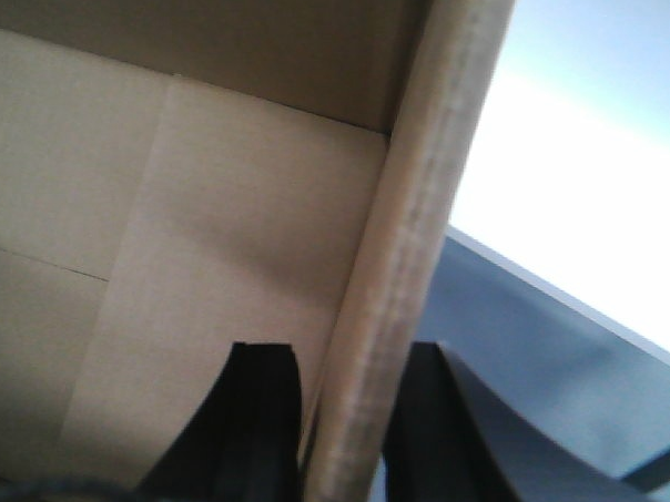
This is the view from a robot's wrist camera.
Let me know the depth of pixel (x=255, y=105).
A. 29.4 centimeters
B. 44.5 centimeters
C. 19.4 centimeters
D. 67.3 centimeters
-> A. 29.4 centimeters
Is the gap between the camera and pixel (x=481, y=480) smaller than 15 centimeters?
A. No
B. Yes
-> B. Yes
What depth does the camera see pixel (x=316, y=163) at?
A. 17.8 centimeters
B. 29.3 centimeters
-> B. 29.3 centimeters
Can you estimate how far pixel (x=316, y=163) is from pixel (x=481, y=480)?
A. 23.6 centimeters
B. 15.6 centimeters
-> A. 23.6 centimeters
depth from camera for pixel (x=298, y=318)
A. 29.6 centimeters
B. 6.7 centimeters
C. 62.0 centimeters
D. 14.1 centimeters
-> A. 29.6 centimeters
